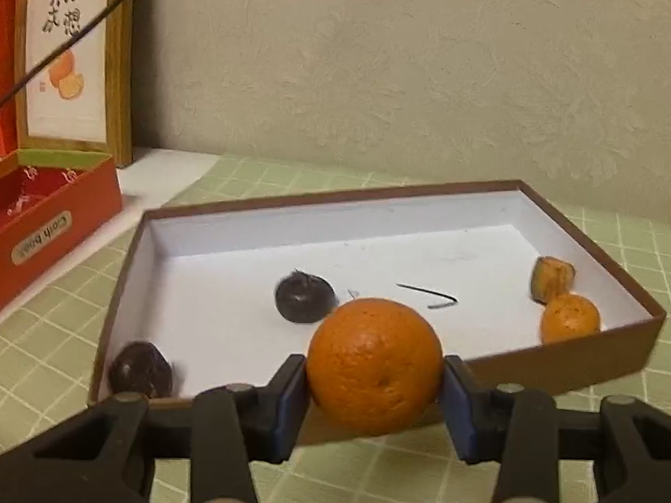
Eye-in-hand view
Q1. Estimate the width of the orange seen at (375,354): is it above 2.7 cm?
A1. yes

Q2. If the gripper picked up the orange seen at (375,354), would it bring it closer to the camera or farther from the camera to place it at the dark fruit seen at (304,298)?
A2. farther

